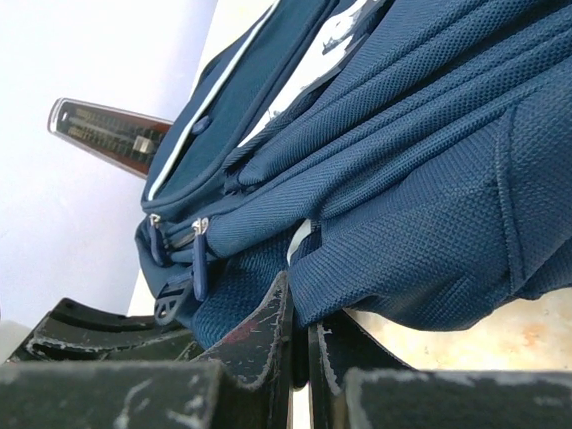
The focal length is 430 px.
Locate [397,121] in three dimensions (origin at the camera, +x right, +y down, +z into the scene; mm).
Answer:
(34, -28, 131)

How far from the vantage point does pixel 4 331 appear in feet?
0.836

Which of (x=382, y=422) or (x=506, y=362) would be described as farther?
(x=506, y=362)

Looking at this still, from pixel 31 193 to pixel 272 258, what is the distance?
0.594 metres

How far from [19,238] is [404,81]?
668 mm

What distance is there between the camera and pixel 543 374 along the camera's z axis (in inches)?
1.29

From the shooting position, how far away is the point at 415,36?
13.1cm

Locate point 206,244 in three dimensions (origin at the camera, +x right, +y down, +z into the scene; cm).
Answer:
(-3.6, 1.4, 20.1)

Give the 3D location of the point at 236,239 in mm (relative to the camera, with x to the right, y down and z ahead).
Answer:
(-21, 11, 184)

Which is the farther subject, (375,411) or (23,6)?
(23,6)

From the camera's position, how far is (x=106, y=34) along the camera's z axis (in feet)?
2.274

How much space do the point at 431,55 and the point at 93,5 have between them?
2.294ft

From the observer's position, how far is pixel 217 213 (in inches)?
8.08

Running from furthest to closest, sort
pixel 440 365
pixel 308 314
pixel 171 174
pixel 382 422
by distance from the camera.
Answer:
1. pixel 171 174
2. pixel 440 365
3. pixel 308 314
4. pixel 382 422

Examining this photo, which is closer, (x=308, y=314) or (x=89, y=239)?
(x=308, y=314)

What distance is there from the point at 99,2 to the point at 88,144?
0.346m

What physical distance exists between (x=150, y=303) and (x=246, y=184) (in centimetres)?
49.9

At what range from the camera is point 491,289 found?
0.110 m

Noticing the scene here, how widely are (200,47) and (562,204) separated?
2.550 feet

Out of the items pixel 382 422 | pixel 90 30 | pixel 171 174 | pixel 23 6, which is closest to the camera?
pixel 382 422

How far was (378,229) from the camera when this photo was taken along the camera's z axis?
4.45 inches

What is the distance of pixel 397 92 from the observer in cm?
13.8

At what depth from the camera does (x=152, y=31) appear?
73.3cm
